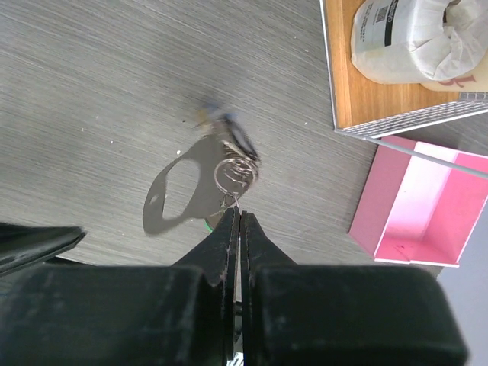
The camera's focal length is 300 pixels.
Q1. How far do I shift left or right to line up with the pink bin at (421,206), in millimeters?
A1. Right by 287 millimeters

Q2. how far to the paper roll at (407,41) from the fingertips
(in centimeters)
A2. 24.9 centimeters

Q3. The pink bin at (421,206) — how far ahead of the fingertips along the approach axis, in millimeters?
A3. 198 millimeters

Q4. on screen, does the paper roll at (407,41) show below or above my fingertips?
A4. Above

